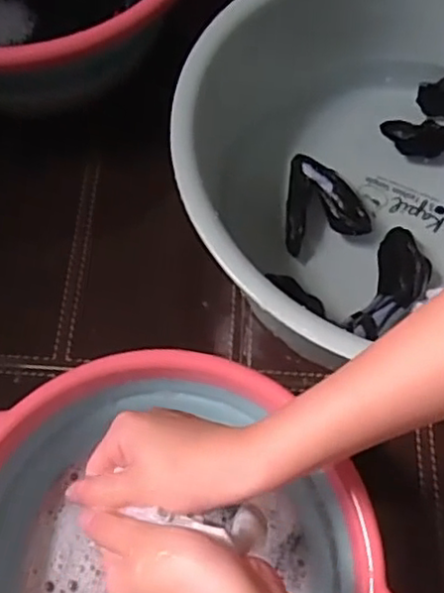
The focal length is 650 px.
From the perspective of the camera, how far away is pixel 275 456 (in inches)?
12.99

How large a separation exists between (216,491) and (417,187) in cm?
38.4

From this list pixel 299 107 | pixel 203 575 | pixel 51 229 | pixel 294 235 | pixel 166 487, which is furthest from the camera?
pixel 51 229

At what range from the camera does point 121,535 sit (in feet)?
1.10

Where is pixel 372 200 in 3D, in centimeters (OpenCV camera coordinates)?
(13.7, -8.7, 60.3)

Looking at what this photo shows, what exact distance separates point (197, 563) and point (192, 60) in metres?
0.36

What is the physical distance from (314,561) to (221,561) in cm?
16.3

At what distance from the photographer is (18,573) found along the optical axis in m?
0.45

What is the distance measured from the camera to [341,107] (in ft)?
2.10

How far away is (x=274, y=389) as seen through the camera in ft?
1.44

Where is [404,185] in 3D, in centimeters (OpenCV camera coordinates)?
(16.8, -10.1, 60.9)

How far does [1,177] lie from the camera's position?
2.504 ft

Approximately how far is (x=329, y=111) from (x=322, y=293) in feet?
0.64

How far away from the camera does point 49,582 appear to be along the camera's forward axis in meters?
0.45

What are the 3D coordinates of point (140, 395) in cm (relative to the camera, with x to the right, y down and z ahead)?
(-6.0, 7.2, 47.3)

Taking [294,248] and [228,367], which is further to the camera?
[294,248]

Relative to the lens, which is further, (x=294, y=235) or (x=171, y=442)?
(x=294, y=235)

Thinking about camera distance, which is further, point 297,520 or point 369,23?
point 369,23

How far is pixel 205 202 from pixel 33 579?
0.29 meters

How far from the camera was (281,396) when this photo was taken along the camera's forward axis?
43.7cm

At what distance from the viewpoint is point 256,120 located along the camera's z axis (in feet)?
2.07

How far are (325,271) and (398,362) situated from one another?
0.25m

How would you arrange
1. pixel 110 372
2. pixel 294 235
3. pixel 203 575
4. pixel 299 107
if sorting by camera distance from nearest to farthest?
1. pixel 203 575
2. pixel 110 372
3. pixel 294 235
4. pixel 299 107
